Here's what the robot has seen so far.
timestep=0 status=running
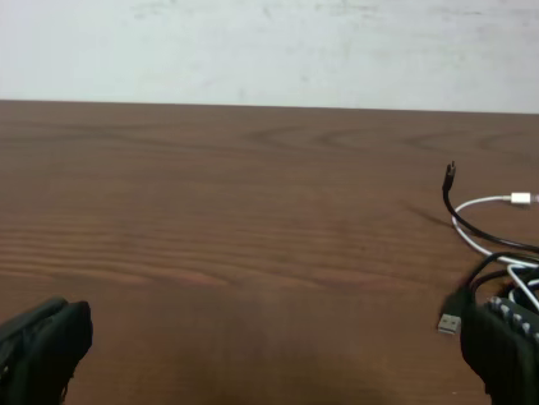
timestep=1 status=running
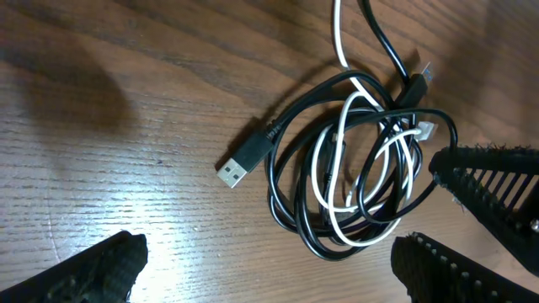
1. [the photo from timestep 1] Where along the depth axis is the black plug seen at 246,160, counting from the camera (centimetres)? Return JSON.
{"answer_cm": 15}
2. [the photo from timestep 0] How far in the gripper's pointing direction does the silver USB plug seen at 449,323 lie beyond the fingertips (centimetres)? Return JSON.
{"answer_cm": 15}
